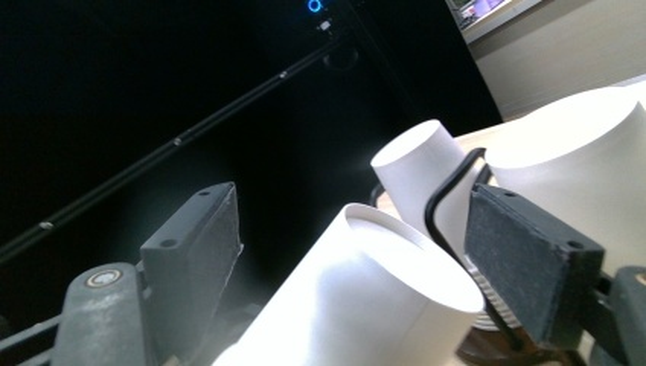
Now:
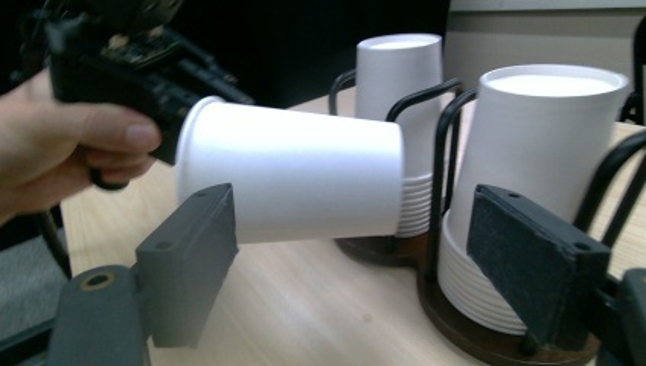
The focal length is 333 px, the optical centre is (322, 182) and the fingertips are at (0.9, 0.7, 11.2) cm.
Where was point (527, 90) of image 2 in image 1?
[534, 158]
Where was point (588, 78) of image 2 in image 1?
[599, 107]
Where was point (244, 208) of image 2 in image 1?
out of view
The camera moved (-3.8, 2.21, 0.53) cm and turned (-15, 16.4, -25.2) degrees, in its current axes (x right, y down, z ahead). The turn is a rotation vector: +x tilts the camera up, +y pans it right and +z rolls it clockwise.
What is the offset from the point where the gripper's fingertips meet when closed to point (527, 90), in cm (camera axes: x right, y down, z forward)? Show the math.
In image 1: (534, 158)
Lens distortion: small
Without the rotation = (534, 158) rotated by (15, -16.4, 25.2) degrees = (432, 143)
Shift in x = 432 − 527 = -95 px
Pixels from centre = 432 − 322 = 110 px
Depth = (focal length × move right − pixels from centre × move ahead) ÷ shift = (333 × (-3.8) − 110 × 0.53) ÷ (-95) = (-1265.4 − 58.3) ÷ (-95) = -1323.7 ÷ (-95) = 13.9 cm
Right of the camera ≈ 8.7 cm
Down from the camera ≈ -3.9 cm
From the fingertips = (right, down, depth) − fingertips = (8.7, -3.9, 13.9) − (0.9, 0.7, 11.2) = (7.8, -4.6, 2.7) cm
Would the fingertips close on that exact spot? no
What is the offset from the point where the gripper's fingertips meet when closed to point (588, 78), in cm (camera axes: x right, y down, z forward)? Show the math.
In image 1: (599, 107)
Lens distortion: small
Without the rotation = (599, 107) rotated by (15, -16.4, 25.2) degrees = (497, 127)
Shift in x = 497 − 588 = -91 px
Pixels from centre = 497 − 322 = 175 px
Depth = (focal length × move right − pixels from centre × move ahead) ÷ shift = (333 × (-3.8) − 175 × 0.53) ÷ (-91) = (-1265.4 − 92.75) ÷ (-91) = -1358.15 ÷ (-91) = 14.9 cm
Right of the camera ≈ 12.1 cm
Down from the camera ≈ -4.7 cm
From the fingertips = (right, down, depth) − fingertips = (12.1, -4.7, 14.9) − (0.9, 0.7, 11.2) = (11.2, -5.4, 3.7) cm
Would the fingertips close on that exact spot? no
